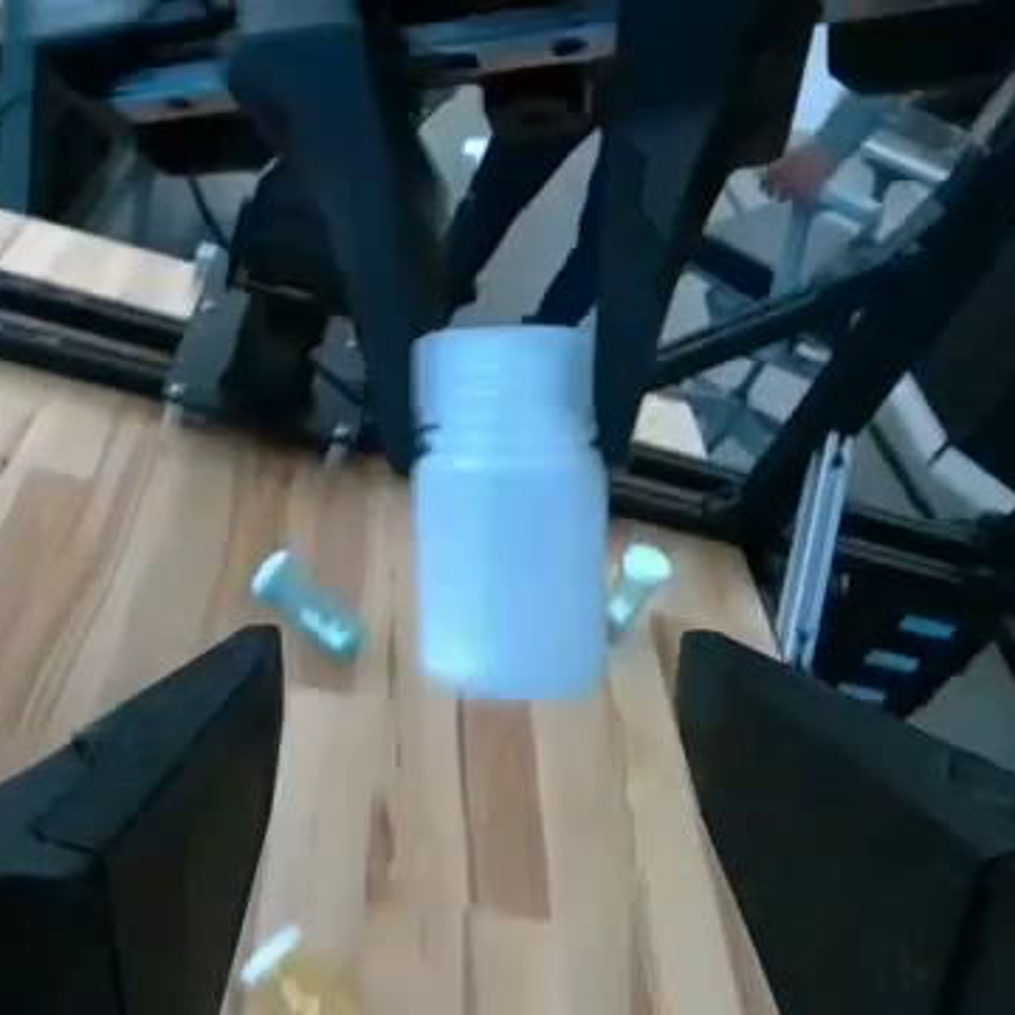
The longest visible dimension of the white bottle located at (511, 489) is 0.062 m.
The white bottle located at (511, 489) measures 0.032 m across.
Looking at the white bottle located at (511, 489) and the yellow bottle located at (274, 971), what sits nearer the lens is the white bottle.
